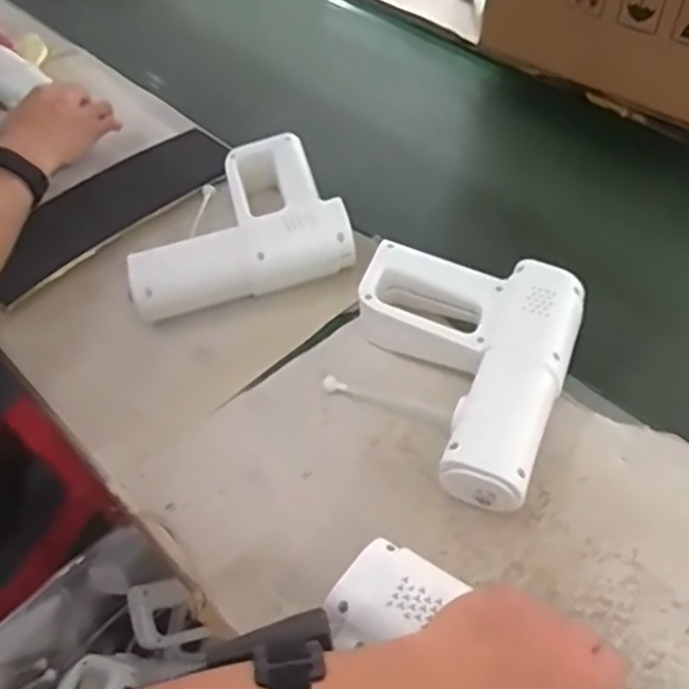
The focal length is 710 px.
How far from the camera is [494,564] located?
1.670 ft

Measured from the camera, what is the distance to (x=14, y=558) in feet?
3.93

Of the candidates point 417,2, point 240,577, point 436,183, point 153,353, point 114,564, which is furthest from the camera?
point 417,2

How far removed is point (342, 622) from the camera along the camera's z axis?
0.44 m

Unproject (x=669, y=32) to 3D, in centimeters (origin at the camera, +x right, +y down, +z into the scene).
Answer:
(34.4, -33.0, 74.8)

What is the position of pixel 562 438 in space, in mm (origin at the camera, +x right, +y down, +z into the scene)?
(175, 76, 568)

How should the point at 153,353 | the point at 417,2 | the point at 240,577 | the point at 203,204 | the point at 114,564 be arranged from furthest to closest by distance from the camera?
the point at 417,2, the point at 114,564, the point at 203,204, the point at 153,353, the point at 240,577

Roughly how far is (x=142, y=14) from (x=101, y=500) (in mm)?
950

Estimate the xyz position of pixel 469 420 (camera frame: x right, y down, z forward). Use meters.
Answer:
(0.093, 0.057, 0.526)

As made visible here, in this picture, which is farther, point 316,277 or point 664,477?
point 316,277

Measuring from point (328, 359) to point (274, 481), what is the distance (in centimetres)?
13.0

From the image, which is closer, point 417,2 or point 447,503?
point 447,503

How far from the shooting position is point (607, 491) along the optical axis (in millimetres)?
537

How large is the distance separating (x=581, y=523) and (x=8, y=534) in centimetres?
100.5

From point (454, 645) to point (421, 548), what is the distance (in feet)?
0.49

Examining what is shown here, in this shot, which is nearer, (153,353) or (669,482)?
(669,482)

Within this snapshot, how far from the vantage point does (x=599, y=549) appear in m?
0.51

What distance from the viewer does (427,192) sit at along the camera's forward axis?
1.08 m

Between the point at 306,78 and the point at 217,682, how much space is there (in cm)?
130.0

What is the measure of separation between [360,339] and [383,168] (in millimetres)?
559

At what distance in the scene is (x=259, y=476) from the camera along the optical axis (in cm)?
56.0

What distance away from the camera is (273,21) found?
148.8cm

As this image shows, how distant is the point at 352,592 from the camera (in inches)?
17.33
